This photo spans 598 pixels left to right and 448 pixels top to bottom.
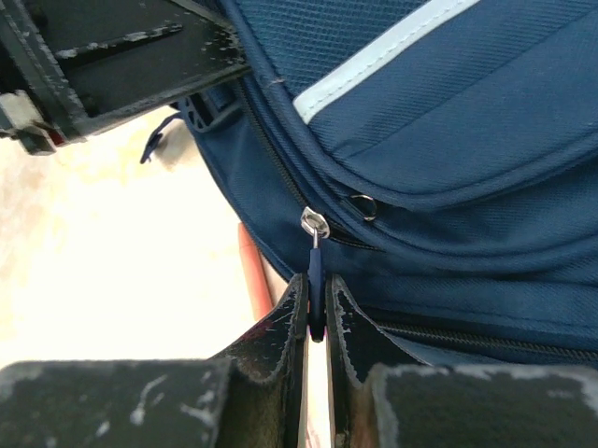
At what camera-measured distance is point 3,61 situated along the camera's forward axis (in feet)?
0.407

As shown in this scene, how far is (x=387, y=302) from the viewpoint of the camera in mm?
162

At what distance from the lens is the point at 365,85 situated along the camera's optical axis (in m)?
0.137

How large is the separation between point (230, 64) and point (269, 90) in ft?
0.081

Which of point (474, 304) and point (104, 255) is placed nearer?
point (474, 304)

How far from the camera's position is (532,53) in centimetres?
11.8

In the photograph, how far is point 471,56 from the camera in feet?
0.405

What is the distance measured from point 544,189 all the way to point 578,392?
0.374 feet

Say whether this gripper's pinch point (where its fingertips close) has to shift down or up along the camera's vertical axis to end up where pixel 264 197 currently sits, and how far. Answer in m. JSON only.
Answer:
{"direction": "up", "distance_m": 0.034}

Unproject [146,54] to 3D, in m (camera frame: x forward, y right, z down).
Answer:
(0.150, -0.055, -0.061)

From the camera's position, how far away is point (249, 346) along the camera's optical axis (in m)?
0.083

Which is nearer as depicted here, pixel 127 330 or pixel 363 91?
pixel 363 91

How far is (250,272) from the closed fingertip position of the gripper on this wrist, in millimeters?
99

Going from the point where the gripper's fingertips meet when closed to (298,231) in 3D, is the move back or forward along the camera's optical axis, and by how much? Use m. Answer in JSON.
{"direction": "forward", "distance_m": 0.026}

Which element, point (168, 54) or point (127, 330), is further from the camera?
point (127, 330)

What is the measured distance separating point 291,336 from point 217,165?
12.7 centimetres

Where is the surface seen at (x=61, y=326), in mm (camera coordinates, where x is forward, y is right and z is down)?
(308, -174, 75)

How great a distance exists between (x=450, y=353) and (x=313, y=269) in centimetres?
6.1

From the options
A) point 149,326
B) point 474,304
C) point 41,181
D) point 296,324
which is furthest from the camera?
point 41,181

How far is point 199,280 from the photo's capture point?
26.1cm

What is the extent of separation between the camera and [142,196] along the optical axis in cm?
29.6

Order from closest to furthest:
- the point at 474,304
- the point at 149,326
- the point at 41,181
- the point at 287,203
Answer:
the point at 474,304
the point at 287,203
the point at 149,326
the point at 41,181

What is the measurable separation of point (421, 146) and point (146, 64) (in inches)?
4.02

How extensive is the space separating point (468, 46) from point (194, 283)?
0.673 ft

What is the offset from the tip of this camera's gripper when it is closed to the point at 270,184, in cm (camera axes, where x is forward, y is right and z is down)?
(3.5, -2.1, -3.9)

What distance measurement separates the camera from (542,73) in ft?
0.383

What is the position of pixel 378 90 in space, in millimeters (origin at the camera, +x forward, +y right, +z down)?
(135, 27, -45)
